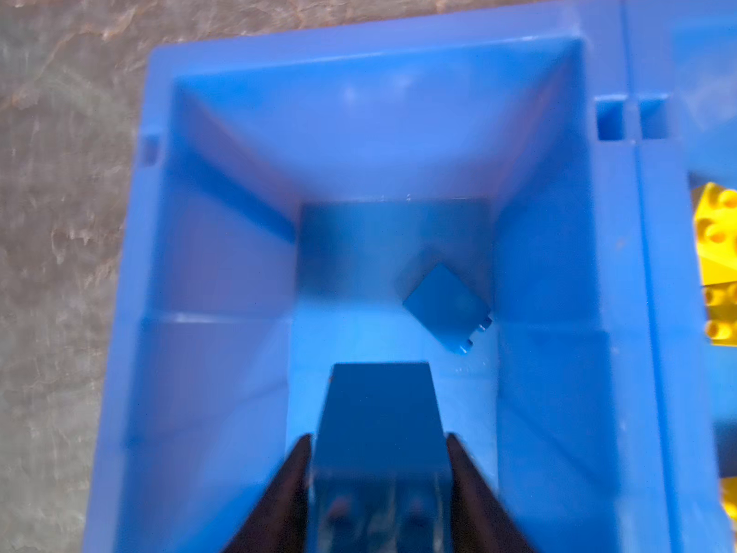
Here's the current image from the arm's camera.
If I'm looking through this camera, how far away is the point at (301, 20) in inches? Reply in plain English.
From the look of it, the point at (301, 20) is 9.3 in from the camera.
If I'm looking through this camera, how far away is the point at (491, 450) in inches? Reply in plain English.
From the look of it, the point at (491, 450) is 6.8 in from the camera.
If I'm looking through this camera, how far away is the point at (177, 123) in inches? Reply in plain English.
From the look of it, the point at (177, 123) is 4.3 in from the camera.
If I'm looking through this camera, how far away is the point at (627, 43) in inches? Reply in plain English.
From the look of it, the point at (627, 43) is 3.3 in from the camera.
If I'm looking through this camera, how far away is the point at (112, 293) in inches? Reply in plain English.
From the look of it, the point at (112, 293) is 9.2 in from the camera.
If I'm looking through this camera, how far away is the point at (364, 159) in inches? Reply in plain English.
From the look of it, the point at (364, 159) is 6.0 in from the camera.
Compute the depth of the point at (591, 465) in camera coordinates. Answer in inches. Reply in plain English.
The photo places the point at (591, 465) at a depth of 3.2 in.
